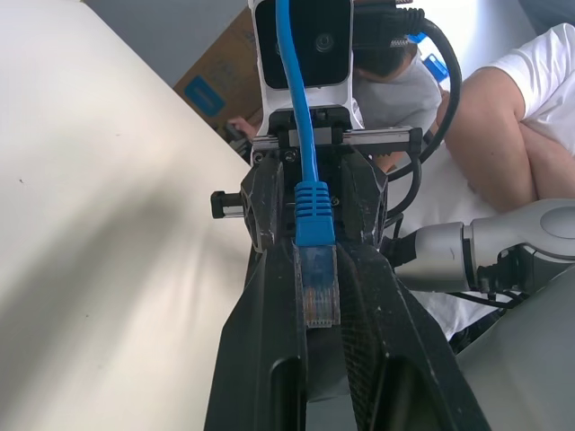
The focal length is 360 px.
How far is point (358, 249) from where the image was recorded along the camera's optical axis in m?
0.09

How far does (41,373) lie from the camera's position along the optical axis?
0.23 m

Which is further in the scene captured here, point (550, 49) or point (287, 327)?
point (550, 49)

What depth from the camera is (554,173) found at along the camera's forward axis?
66.6cm

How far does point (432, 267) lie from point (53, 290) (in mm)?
305

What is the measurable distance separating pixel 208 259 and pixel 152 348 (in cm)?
15.4

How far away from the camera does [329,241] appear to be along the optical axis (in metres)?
0.09

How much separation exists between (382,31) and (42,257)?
28.5 cm

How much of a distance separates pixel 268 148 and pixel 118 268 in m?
0.23

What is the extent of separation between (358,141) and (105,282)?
254mm

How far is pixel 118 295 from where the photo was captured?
1.007 feet

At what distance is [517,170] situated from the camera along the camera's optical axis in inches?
27.15

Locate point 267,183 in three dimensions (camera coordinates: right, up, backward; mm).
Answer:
(-7, 12, -125)

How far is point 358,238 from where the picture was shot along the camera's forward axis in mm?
102

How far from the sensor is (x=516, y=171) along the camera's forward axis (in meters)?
0.69

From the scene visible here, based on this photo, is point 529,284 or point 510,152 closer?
point 529,284

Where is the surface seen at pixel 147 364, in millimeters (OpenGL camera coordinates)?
(-116, -123, -291)

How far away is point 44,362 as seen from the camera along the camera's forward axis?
0.758ft

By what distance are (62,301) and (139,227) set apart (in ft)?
0.42

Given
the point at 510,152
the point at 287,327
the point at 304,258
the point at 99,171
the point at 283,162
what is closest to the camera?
the point at 287,327

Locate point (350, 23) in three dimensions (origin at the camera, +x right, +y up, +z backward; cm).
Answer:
(2.7, 8.1, -14.8)

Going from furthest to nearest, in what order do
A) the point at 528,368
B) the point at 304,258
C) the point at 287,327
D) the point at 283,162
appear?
the point at 528,368 → the point at 283,162 → the point at 304,258 → the point at 287,327

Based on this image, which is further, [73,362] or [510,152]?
[510,152]
